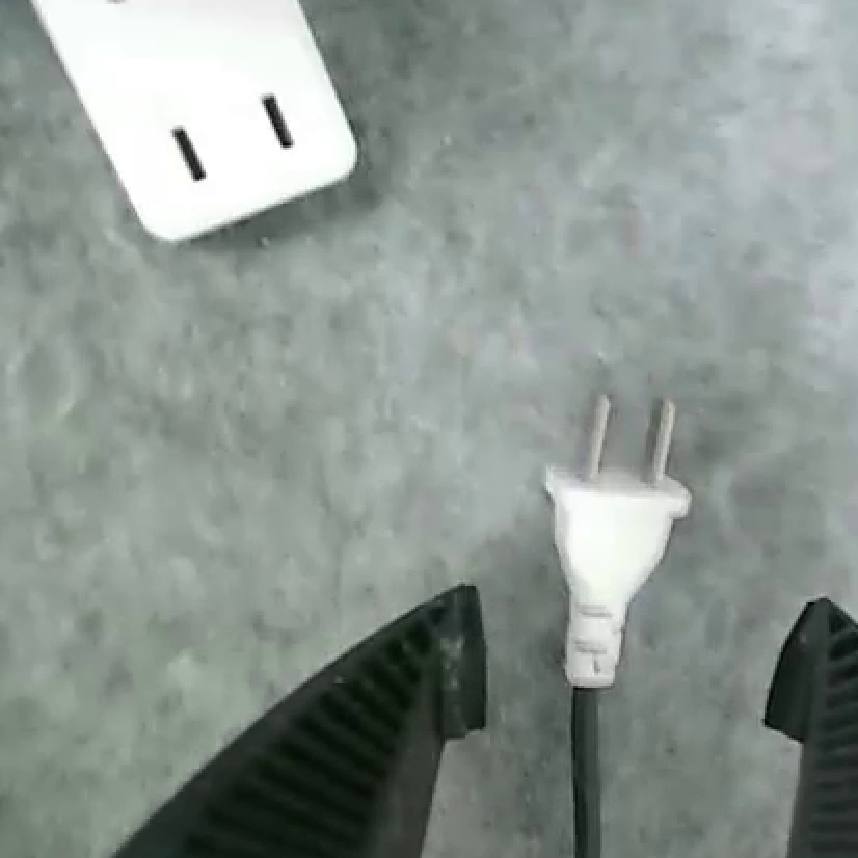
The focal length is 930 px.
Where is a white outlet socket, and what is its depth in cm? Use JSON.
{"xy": [196, 94], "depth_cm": 11.8}
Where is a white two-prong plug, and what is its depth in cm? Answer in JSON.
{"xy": [613, 530], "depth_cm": 13.8}
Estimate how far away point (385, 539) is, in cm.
15.9
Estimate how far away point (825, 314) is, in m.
0.18
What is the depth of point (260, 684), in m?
0.16
